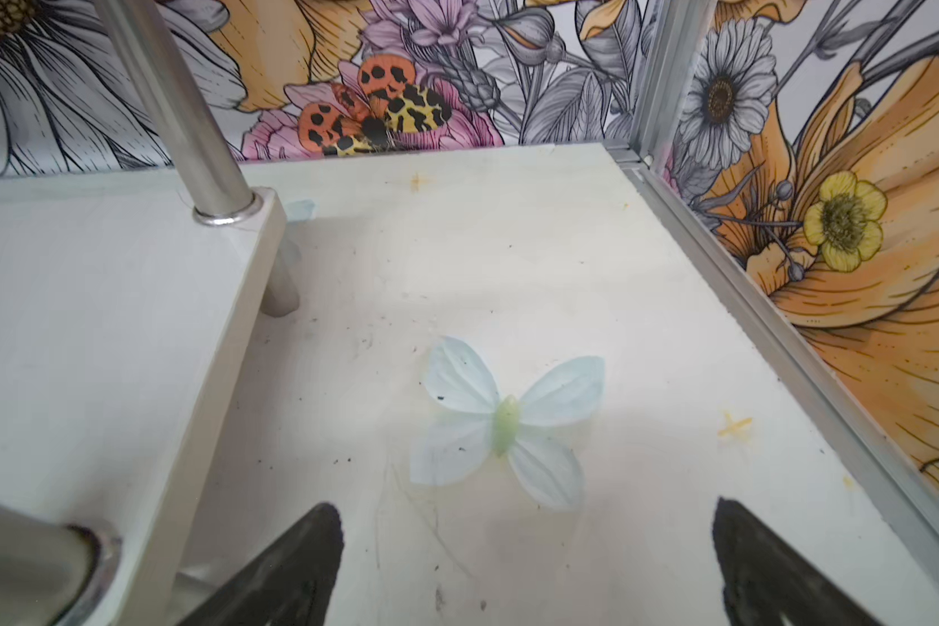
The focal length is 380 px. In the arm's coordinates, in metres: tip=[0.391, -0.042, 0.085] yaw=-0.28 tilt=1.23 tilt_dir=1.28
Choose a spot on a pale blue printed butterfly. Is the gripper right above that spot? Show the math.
Pale blue printed butterfly: at (504, 418)
Where the gripper would land: (515, 590)
Error right in the image ≈ -0.006 m
Error up in the image ≈ 0.071 m
Image right, in the arm's axes = (cos(yaw), sin(yaw)) = (cos(-0.28), sin(-0.28)) = (0.961, -0.276)
Image up, in the arm's axes = (-sin(yaw), cos(yaw)) = (0.276, 0.961)
Move = error right · image right + error up · image up = -0.006 · (0.961, -0.276) + 0.071 · (0.276, 0.961) = (0.014, 0.070) m
Target = tip + move = (0.391, -0.042) + (0.014, 0.070) = (0.405, 0.028) m
Distance to move = √(0.014² + 0.070²) = 0.071 m
Lined up (within 0.02 m)? 0.071 ≥ 0.02, so no
